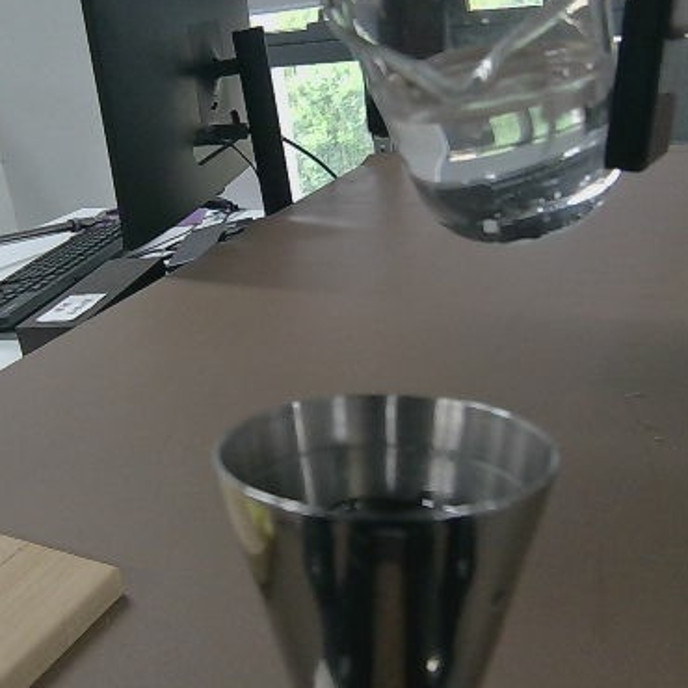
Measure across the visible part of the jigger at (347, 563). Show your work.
Real span ≈ 3.3 cm
Endpoints: (250, 563), (521, 563)
Span in the image = 521 - 250 = 271 px
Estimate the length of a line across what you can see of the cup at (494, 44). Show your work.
Real span ≈ 4.5 cm
Endpoints: (349, 47), (609, 42)
Span in the image = sqrt((609 - 349)^2 + (47 - 42)^2) = 260 px
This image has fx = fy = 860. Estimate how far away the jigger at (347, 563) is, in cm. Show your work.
Depth = focal length * real span / span in the image = 860 * 3.3 / 271 = 10.5 cm
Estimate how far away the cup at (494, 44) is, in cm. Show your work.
Depth = focal length * real span / span in the image = 860 * 4.5 / 260 = 14.9 cm
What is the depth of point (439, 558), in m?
0.097
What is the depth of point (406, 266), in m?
0.859
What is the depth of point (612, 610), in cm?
38.6
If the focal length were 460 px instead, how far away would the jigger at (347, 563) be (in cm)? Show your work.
Depth = focal length * real span / span in the image = 460 * 3.3 / 271 = 5.6 cm
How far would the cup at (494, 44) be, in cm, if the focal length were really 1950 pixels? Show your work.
Depth = focal length * real span / span in the image = 1950 * 4.5 / 260 = 33.8 cm
